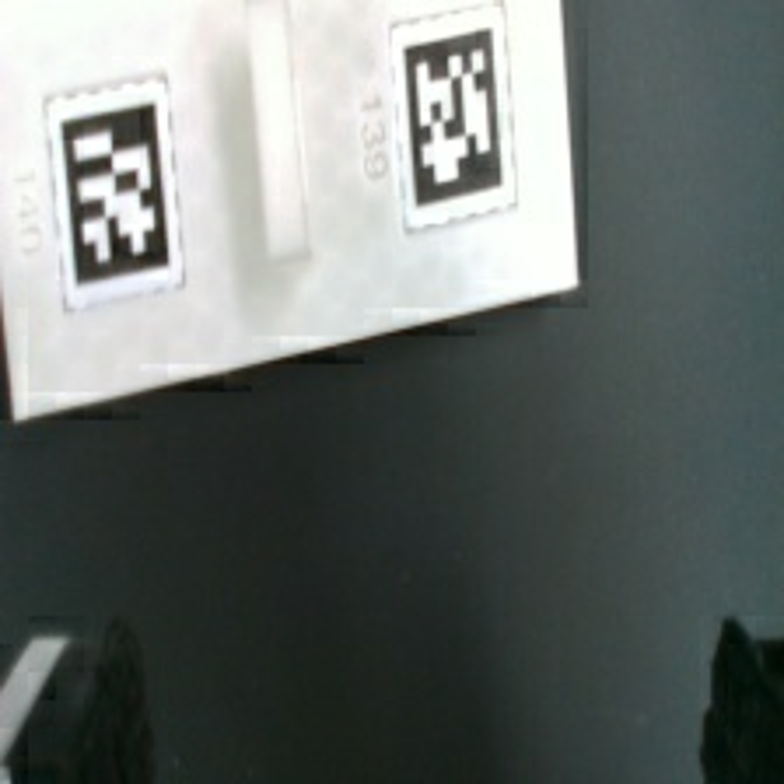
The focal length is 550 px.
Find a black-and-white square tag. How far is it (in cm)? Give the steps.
Location: (113, 152)
Opposite edges: (58, 200), (173, 190)
Apparent size = √((173 - 58)² + (200 - 190)²) = 115 px
Actual size ≈ 2.4 cm
Depth = focal length · actual size / apparent size = 550 · 2.4 / 115 = 11.5 cm
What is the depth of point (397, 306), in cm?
12.2
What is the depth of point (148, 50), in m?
0.117
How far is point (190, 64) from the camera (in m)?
0.118
